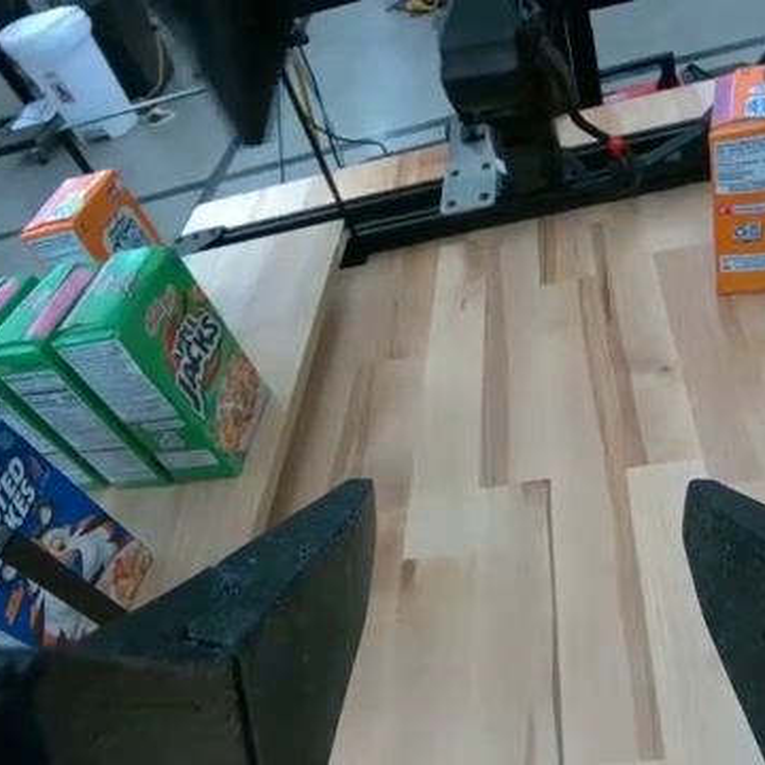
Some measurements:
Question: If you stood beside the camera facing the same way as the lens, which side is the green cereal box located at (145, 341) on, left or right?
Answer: left

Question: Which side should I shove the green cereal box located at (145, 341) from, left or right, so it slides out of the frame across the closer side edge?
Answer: right

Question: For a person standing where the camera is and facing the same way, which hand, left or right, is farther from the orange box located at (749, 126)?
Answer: left

